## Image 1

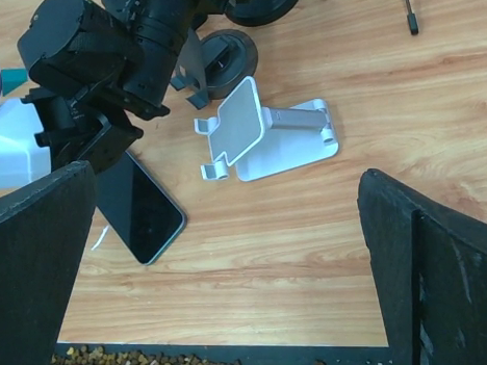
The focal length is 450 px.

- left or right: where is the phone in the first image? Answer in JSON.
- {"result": "left"}
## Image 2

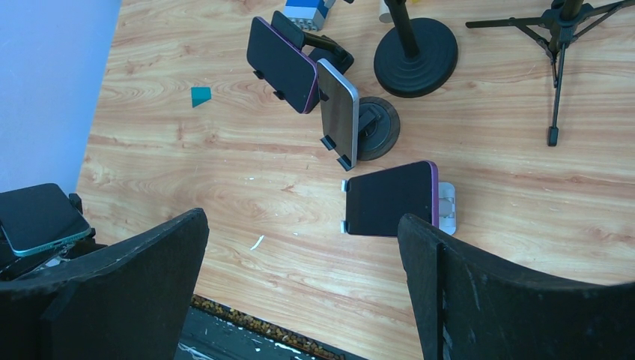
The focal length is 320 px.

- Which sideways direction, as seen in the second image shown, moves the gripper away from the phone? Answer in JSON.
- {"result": "right"}
